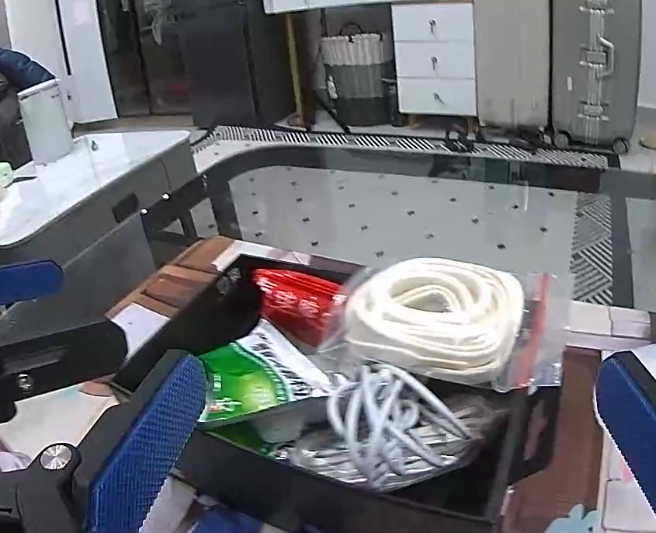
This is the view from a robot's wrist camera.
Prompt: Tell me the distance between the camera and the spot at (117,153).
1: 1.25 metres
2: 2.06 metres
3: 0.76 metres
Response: 1

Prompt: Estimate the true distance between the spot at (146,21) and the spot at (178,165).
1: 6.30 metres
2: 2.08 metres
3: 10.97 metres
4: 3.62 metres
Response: 2

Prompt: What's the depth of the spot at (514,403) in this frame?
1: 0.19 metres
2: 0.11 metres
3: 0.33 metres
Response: 1

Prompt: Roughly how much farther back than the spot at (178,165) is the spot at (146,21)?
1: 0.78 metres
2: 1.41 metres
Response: 2

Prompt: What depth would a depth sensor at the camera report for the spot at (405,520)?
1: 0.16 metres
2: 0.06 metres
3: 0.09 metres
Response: 1

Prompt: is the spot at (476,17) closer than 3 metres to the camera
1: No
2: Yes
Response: 2

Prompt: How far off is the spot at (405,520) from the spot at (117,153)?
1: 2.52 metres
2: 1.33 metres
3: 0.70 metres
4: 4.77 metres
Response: 2

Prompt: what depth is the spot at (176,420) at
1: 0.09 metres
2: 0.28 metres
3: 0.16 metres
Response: 1

